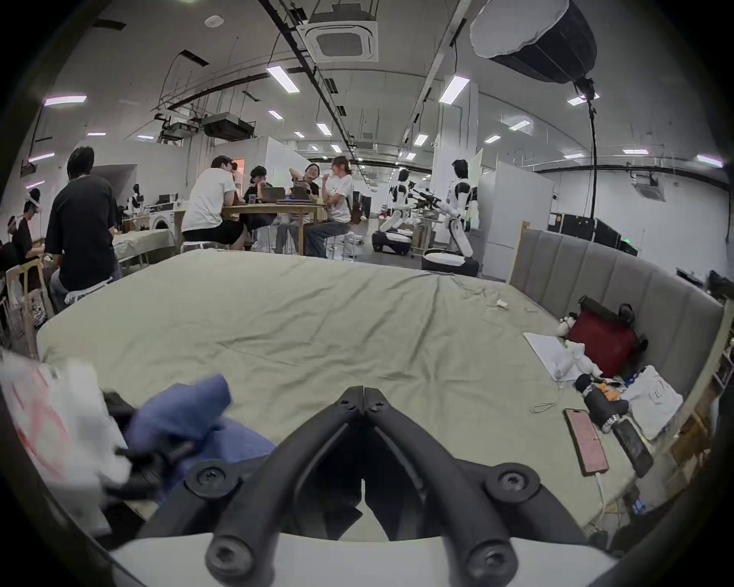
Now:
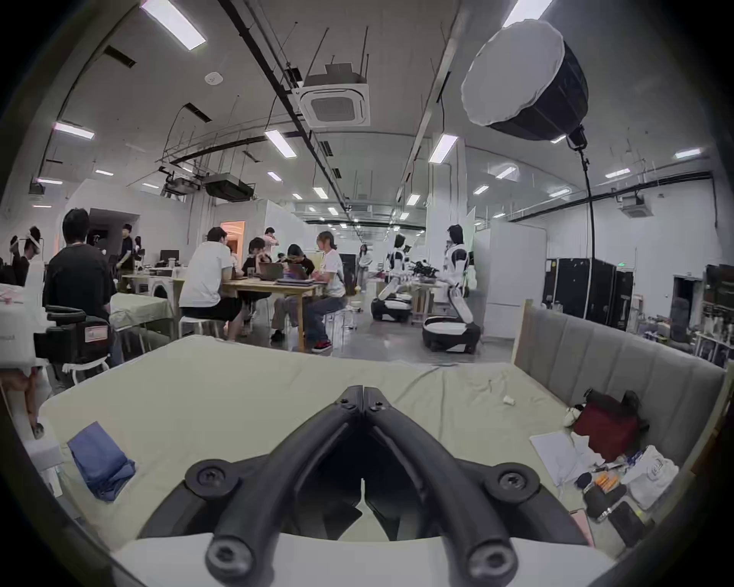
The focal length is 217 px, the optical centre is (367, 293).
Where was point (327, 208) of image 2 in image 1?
[330, 145]
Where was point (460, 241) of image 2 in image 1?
[464, 175]
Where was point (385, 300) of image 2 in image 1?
[386, 232]
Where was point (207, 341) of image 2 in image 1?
[209, 252]
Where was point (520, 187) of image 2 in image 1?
[533, 141]
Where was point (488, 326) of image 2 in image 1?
[487, 264]
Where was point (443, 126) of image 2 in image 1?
[455, 68]
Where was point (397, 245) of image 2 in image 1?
[401, 179]
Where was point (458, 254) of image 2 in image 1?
[461, 187]
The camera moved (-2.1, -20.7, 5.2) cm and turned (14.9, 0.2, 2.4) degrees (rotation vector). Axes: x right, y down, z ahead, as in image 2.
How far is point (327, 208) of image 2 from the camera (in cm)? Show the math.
Match in image 1: (330, 145)
Lens distortion: too large to triangulate
Depth ≈ 827.0 cm
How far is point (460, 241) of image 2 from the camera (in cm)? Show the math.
Match in image 1: (464, 175)
Lens distortion: too large to triangulate
Depth ≈ 244.8 cm
